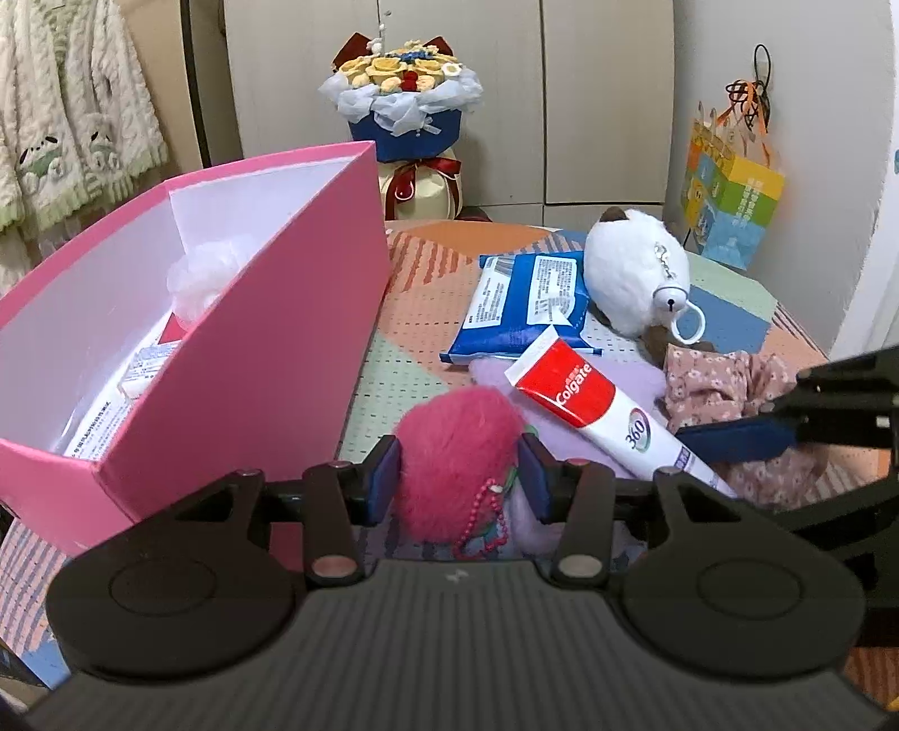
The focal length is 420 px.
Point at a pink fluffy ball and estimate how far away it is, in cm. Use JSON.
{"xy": [457, 440], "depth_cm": 14.7}
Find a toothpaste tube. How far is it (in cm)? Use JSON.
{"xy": [548, 371], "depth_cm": 16.7}
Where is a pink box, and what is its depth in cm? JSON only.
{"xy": [257, 387], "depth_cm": 12.5}
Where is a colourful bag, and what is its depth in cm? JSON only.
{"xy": [731, 184], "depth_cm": 53.0}
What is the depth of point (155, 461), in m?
0.074
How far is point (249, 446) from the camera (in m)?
0.118
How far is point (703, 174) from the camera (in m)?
0.635
